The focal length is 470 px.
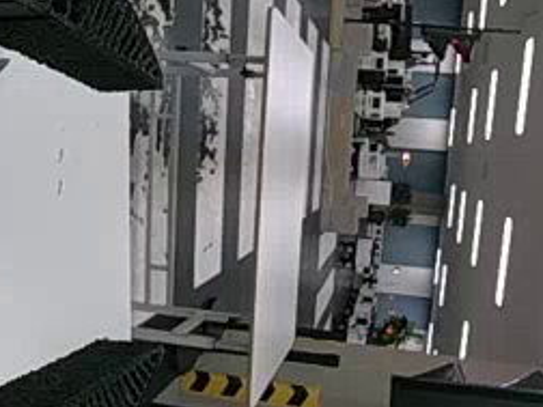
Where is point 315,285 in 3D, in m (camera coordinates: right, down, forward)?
(0.674, 1.227, 6.949)

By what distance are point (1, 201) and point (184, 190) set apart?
205.3cm

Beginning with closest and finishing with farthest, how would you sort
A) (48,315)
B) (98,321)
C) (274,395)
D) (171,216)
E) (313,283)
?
1. (48,315)
2. (98,321)
3. (171,216)
4. (274,395)
5. (313,283)

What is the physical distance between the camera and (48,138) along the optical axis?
1.803ft

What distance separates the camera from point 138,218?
7.101 ft

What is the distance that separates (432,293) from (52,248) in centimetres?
1118.7

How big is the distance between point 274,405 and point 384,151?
782.1 cm

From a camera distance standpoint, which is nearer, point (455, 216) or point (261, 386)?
point (261, 386)

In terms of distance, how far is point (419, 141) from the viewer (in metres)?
10.565

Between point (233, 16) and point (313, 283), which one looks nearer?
point (233, 16)

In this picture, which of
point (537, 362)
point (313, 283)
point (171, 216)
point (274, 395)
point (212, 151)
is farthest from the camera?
point (313, 283)

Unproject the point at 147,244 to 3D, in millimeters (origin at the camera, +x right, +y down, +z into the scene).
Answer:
(-524, 178, 2091)

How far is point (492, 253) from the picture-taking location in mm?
6753

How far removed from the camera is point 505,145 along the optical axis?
661.4 centimetres

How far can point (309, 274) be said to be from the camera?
6359 mm

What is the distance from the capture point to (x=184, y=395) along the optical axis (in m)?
2.659

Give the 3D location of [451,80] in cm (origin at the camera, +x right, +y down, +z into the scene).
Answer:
(411.2, -282.0, 1030.6)

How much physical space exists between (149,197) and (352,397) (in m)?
1.566

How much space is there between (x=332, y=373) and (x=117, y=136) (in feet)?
7.911

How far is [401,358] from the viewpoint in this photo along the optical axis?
2868mm

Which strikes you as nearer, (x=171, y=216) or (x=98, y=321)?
(x=98, y=321)

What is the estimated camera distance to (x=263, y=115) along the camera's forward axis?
1.345m

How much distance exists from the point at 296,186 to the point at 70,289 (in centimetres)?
123.8
